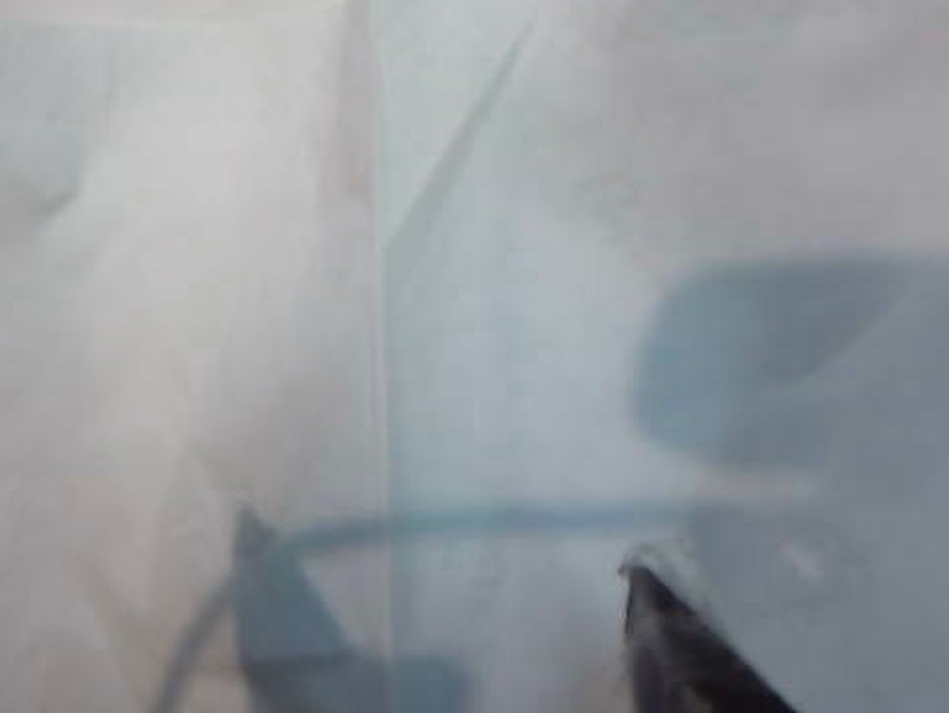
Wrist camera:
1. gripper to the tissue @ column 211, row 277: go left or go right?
Left.
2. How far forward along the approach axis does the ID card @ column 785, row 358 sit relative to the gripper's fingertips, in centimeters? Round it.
4 centimeters.
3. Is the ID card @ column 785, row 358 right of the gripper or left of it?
Right.
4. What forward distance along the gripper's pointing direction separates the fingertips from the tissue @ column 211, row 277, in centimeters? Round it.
8 centimeters.
